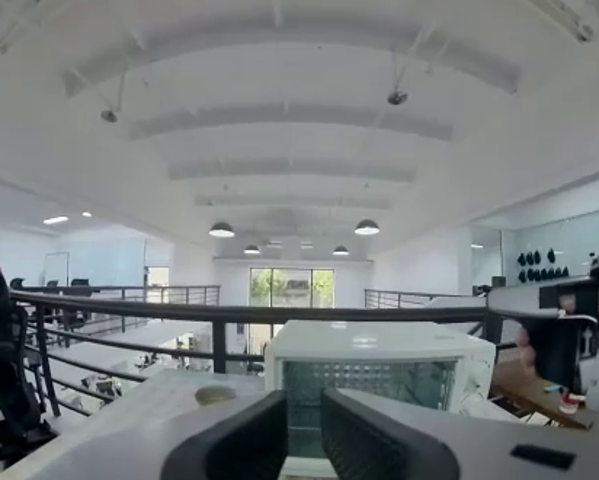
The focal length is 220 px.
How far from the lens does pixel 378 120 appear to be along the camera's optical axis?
3.212 metres

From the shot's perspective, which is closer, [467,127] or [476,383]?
[476,383]

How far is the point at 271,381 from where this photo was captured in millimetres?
309

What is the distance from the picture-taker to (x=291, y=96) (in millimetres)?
2955

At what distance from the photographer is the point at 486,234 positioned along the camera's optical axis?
12.644ft

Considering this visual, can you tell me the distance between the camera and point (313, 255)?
21.342ft

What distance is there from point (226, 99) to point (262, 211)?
3.409 meters

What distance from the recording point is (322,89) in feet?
9.186

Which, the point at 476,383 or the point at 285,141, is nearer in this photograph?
the point at 476,383

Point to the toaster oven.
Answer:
[374, 365]

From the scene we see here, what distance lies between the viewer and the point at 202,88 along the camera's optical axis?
2684 millimetres

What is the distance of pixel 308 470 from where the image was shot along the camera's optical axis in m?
0.263

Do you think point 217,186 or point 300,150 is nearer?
point 300,150

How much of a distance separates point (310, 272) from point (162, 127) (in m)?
5.018

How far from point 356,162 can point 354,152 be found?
13.18 inches

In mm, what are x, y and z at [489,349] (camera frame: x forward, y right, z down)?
(279, 336, 179)

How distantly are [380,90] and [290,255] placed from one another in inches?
186.55

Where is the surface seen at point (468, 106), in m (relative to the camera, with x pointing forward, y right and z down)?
(2.538, 2.396, -2.024)
